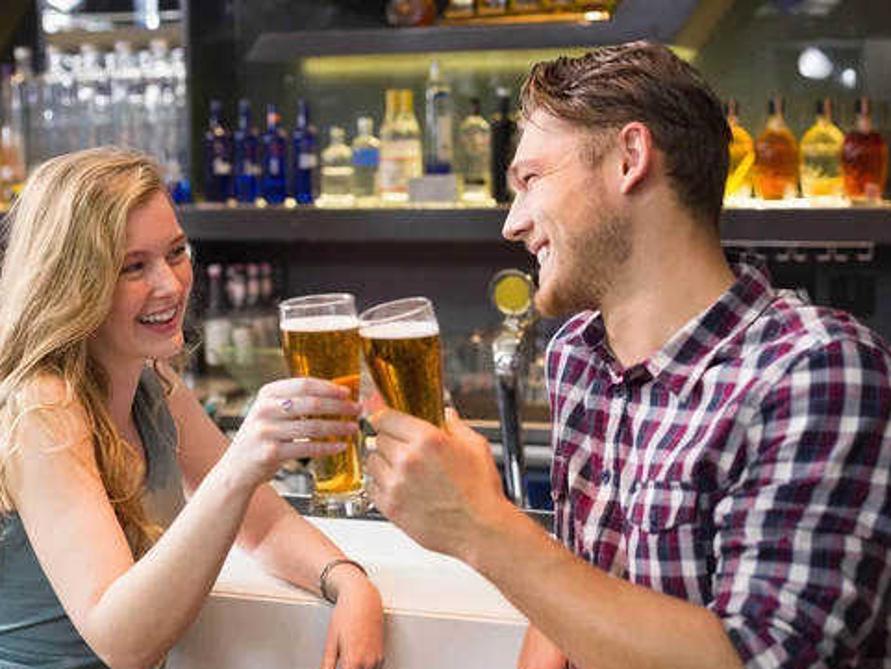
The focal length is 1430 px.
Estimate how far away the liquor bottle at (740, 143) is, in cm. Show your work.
Edges: (735, 100), (734, 199)
True span ≈ 25.9 cm
Apparent span = √((735 - 734)² + (199 - 100)²) = 99 px
Depth = focal length × true span / apparent span = 1430 × 25.9 / 99 = 374.1 cm
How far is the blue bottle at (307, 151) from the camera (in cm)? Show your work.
Edges: (305, 99), (304, 204)
True span ≈ 30.6 cm
Apparent span = √((305 - 304)² + (204 - 99)²) = 105 px
Depth = focal length × true span / apparent span = 1430 × 30.6 / 105 = 416.7 cm
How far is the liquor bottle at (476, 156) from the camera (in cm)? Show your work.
Edges: (475, 96), (474, 203)
True span ≈ 30.0 cm
Apparent span = √((475 - 474)² + (203 - 96)²) = 107 px
Depth = focal length × true span / apparent span = 1430 × 30.0 / 107 = 400.9 cm
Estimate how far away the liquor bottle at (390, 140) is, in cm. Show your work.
Edges: (392, 88), (392, 200)
True span ≈ 31.2 cm
Apparent span = 200 - 88 = 112 px
Depth = focal length × true span / apparent span = 1430 × 31.2 / 112 = 398.4 cm
